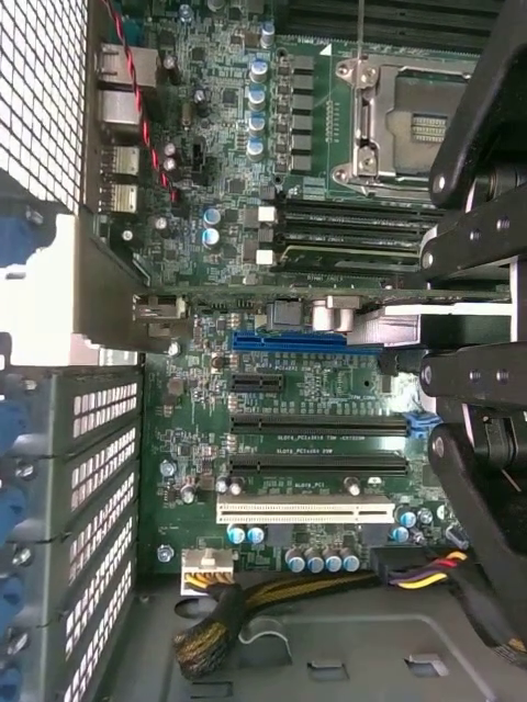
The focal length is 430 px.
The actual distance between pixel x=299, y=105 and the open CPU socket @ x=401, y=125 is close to 5 cm.
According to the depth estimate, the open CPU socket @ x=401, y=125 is 22 cm from the camera.
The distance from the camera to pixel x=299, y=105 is 21 cm.
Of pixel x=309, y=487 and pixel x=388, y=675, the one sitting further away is pixel x=309, y=487.
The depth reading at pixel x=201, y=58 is 22 cm.
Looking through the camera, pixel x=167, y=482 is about 21 cm away.
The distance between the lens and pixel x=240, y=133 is 22 cm.
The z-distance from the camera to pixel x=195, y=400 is 21 cm.
